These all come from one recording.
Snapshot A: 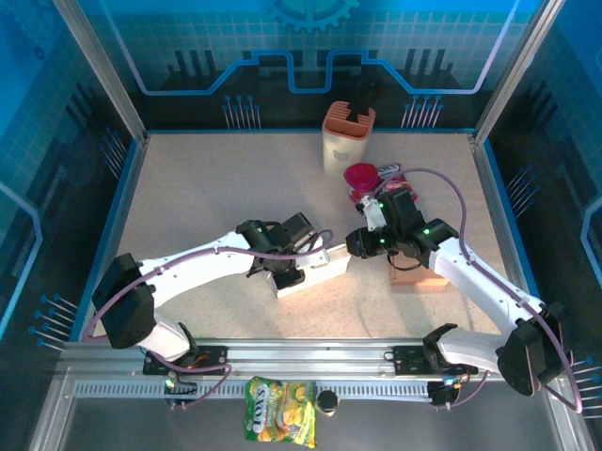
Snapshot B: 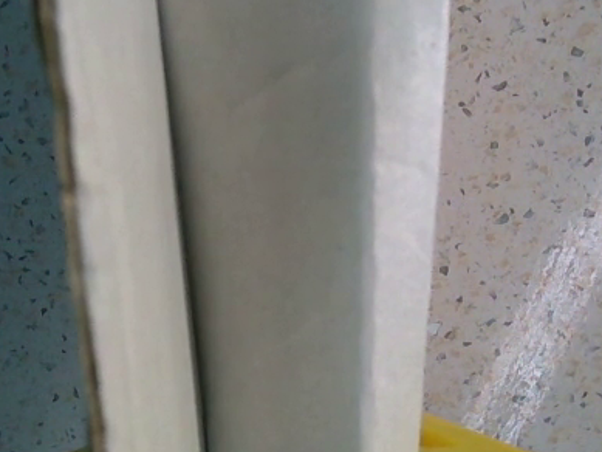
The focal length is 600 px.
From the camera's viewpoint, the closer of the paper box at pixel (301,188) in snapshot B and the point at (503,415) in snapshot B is the paper box at pixel (301,188) in snapshot B.
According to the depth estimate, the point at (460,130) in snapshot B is 0.176m from the camera.
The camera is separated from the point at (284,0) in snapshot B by 0.045m.
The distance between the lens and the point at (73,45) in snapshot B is 0.037m.
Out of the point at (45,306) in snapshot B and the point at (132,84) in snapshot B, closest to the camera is the point at (132,84) in snapshot B.
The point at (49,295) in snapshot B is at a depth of 0.199m.
